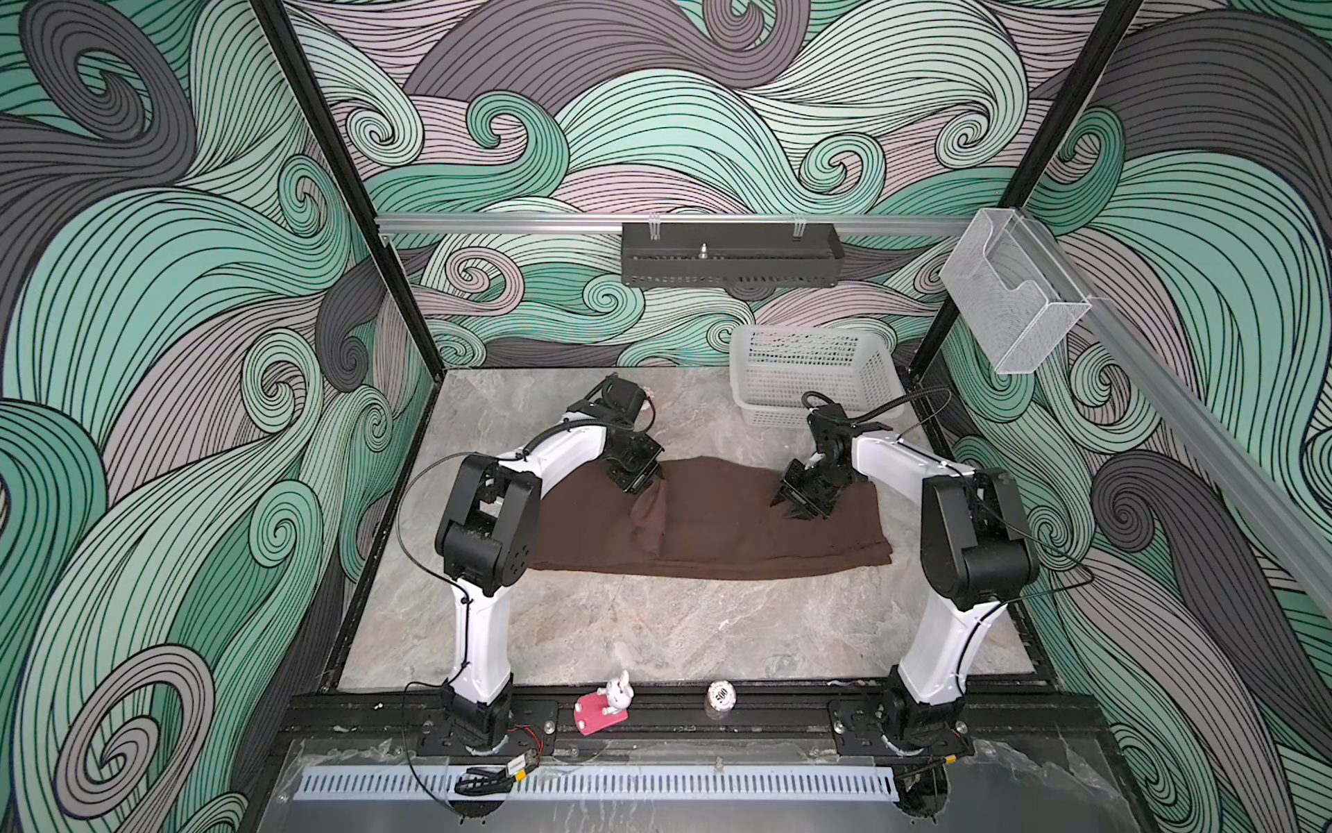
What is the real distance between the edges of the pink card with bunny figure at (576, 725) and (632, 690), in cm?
12.4
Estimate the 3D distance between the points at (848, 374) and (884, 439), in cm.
57.3
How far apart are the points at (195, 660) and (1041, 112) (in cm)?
147.6
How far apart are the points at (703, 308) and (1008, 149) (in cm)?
62.1
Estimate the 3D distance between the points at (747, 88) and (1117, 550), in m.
0.914
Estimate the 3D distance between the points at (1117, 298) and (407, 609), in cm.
123.4
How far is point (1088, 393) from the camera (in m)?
0.801
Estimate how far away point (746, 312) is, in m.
1.188
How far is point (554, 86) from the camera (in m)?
0.822
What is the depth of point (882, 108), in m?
0.853
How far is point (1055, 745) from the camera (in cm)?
72.6
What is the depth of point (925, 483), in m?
0.541
